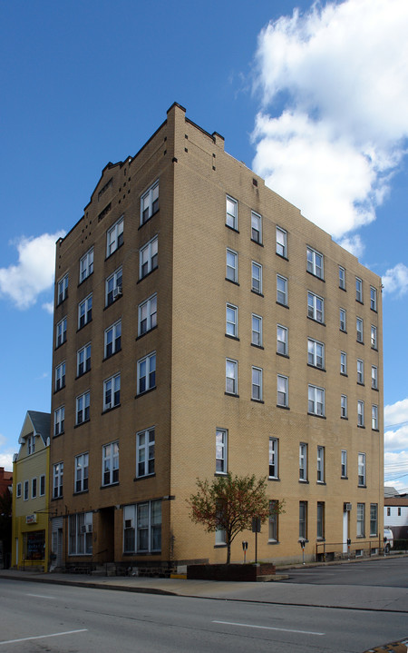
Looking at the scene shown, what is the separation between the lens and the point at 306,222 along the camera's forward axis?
39.5 meters

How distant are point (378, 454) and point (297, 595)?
88.7ft

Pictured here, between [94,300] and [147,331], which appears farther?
[94,300]

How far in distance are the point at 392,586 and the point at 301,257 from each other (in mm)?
22556

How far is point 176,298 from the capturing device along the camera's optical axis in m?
28.9

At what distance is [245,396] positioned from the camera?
31719 mm

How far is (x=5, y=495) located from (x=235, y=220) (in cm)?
3243

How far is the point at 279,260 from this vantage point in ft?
119

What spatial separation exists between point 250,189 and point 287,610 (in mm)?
24337

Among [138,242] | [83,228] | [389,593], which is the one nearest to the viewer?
[389,593]

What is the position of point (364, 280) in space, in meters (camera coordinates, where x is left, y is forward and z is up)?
(-11.03, 45.31, 3.17)

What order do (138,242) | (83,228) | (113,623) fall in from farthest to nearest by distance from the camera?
(83,228)
(138,242)
(113,623)

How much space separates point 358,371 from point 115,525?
19170mm

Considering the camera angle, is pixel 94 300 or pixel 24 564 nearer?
pixel 94 300

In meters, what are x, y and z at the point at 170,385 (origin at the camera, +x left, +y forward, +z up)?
(1.40, 27.89, -2.49)

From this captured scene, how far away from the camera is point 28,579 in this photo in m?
34.0

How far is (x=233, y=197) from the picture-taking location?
33406 mm

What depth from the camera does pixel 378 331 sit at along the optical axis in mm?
46031

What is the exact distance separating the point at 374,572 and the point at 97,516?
1536 centimetres

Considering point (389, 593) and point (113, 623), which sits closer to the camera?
point (113, 623)

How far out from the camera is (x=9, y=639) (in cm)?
1098

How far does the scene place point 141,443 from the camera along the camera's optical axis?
30047 millimetres

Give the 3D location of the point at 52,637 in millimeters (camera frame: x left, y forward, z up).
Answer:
(2564, 11164, -5235)
